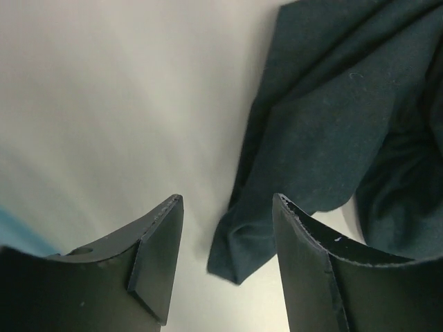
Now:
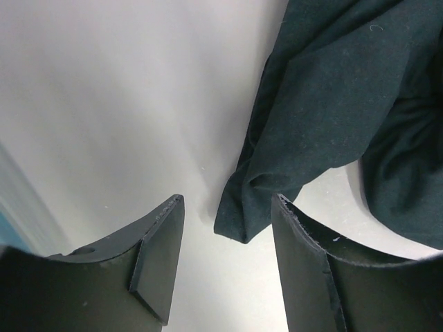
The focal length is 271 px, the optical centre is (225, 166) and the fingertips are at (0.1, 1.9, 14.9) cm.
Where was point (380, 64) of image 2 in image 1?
[362, 111]
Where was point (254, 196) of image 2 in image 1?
[241, 243]
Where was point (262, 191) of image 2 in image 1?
[249, 240]
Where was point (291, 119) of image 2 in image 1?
[273, 170]
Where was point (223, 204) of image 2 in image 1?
[215, 245]
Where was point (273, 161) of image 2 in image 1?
[258, 213]
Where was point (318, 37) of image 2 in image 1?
[301, 81]
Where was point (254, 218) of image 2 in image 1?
[243, 263]
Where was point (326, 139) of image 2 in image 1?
[308, 189]
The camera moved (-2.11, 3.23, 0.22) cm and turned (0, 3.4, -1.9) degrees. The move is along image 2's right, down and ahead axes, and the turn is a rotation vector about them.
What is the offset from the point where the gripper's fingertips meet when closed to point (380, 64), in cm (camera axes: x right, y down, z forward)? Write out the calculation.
Same point in image 1: (362, 111)
Lens distortion: small
Corrected for the turn = (362, 111) rotated by (0, -3.4, 1.9) degrees = (344, 117)
Disparity in y = 117 - 64 = 53 px
Pixels from centre = 117 - 166 = -49 px
Depth = (focal length × move down - pixels from centre × move ahead) / disparity = (271 × 3.23 - (-49) × 0.22) / 53 = (875.33 - (-10.78)) / 53 = 886.11 / 53 = 16.7 cm
Right of the camera ≈ 9.7 cm
Down from the camera ≈ -6.4 cm
From the fingertips = (right, down, depth) - fingertips = (9.7, -6.4, 16.7) - (0.1, 1.9, 14.9) = (9.6, -8.3, 1.8) cm
If I closed now, would that point be between the fingertips? no
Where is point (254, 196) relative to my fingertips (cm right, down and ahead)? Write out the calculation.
Same point in image 1: (241, 243)
Lens distortion: small
Corrected for the turn = (241, 243) rotated by (0, -3.4, 1.9) degrees = (222, 243)
Disparity in y = 243 - 196 = 47 px
Pixels from centre = 243 - 166 = 77 px
Depth = (focal length × move down - pixels from centre × move ahead) / disparity = (271 × 3.23 - 77 × 0.22) / 47 = (875.33 - 16.94) / 47 = 858.39 / 47 = 18.3 cm
Right of the camera = (x - centre x) × depth / focal length = (254 - 225) × 18.3 / 271 = 2.0 cm
Down from the camera = (y - centre y) × depth / focal length = (196 - 166) × 18.3 / 271 = 2.0 cm
From the fingertips = (right, down, depth) - fingertips = (2.0, 2.0, 18.3) - (0.1, 1.9, 14.9) = (1.9, 0.1, 3.4) cm
If I closed now, would that point be between the fingertips? no
